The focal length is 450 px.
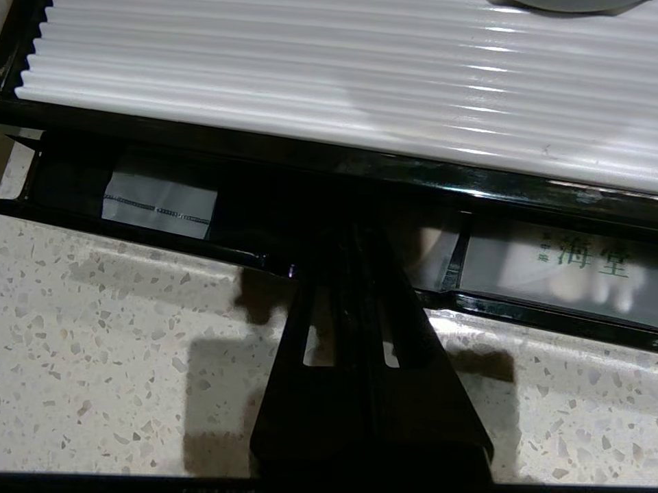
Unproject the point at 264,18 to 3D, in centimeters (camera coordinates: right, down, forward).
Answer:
(-1.6, -5.5, 10.8)

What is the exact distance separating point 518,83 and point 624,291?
2.61 inches

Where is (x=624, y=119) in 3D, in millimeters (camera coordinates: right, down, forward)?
(61, -26, 95)

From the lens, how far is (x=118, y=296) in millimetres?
169

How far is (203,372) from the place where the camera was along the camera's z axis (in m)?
0.161

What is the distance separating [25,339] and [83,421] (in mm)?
41

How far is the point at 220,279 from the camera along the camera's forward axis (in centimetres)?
16.7

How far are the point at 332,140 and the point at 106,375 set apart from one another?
0.128 metres

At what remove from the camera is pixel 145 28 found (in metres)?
0.111

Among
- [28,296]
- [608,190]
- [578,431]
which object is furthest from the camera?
[28,296]

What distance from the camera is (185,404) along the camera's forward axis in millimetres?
159

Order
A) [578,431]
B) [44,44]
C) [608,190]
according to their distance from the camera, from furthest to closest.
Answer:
[578,431] > [44,44] > [608,190]

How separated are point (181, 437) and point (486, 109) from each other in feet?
0.472

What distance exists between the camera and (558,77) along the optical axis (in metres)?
0.098

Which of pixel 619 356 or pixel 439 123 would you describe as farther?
pixel 619 356

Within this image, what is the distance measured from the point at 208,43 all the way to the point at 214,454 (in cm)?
13.2

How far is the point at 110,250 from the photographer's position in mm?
173

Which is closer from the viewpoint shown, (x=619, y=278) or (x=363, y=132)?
(x=363, y=132)

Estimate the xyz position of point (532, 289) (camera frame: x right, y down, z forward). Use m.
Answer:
(0.055, 0.012, 0.124)

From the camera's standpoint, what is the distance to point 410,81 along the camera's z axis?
3.97 inches

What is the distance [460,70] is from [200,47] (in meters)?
0.062

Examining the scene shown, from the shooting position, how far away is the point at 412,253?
0.132 meters

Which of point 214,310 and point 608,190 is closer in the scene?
point 608,190
